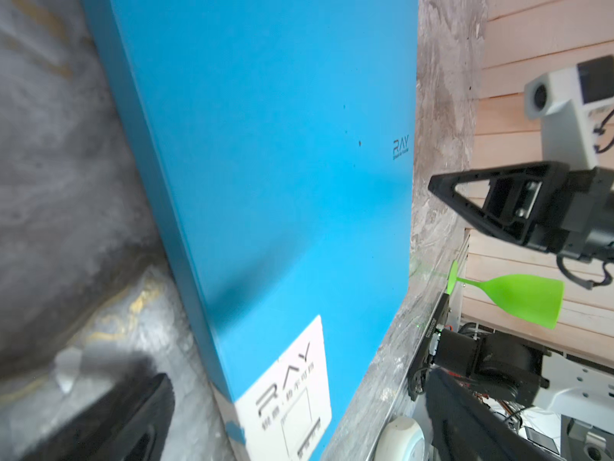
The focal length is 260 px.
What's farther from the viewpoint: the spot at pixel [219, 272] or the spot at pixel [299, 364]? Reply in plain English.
Looks like the spot at pixel [299, 364].
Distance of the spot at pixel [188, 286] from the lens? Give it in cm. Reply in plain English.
Approximately 8.5 centimeters.
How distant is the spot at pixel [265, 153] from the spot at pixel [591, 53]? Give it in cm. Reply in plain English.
They're about 62.1 centimeters apart.
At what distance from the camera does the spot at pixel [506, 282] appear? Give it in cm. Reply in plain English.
That's 49.7 centimeters.
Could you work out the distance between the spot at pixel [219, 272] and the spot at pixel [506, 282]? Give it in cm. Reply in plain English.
Estimated: 58.3 centimeters.
